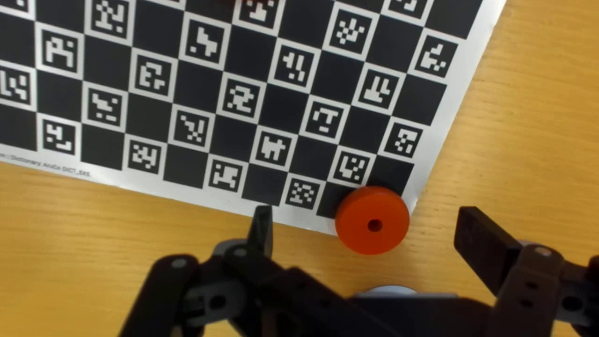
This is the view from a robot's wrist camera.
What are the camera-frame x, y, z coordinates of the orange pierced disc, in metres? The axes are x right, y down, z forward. (0.036, 0.023, 0.171)
